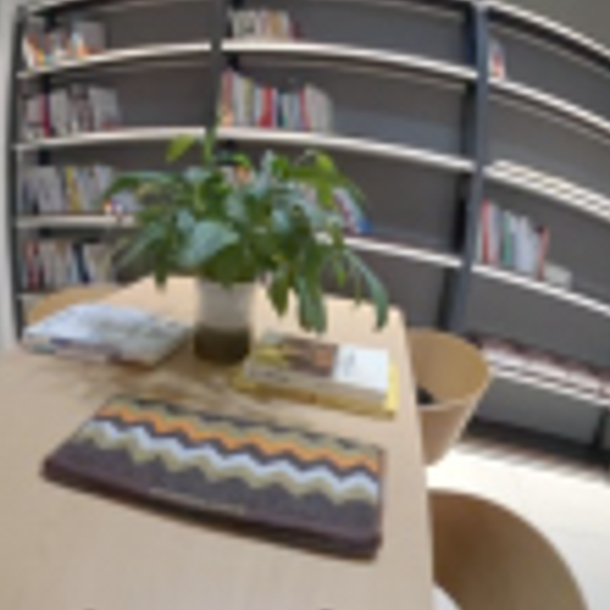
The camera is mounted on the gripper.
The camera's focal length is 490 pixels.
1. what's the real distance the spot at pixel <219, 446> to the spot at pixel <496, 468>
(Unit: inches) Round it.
74 inches
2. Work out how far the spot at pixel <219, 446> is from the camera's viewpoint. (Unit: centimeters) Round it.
50 centimeters
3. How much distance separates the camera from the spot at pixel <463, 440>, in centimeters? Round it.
214 centimeters
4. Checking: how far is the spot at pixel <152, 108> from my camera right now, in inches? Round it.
87 inches
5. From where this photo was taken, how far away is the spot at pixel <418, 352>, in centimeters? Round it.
122 centimeters
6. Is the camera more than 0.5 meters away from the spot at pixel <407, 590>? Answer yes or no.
no
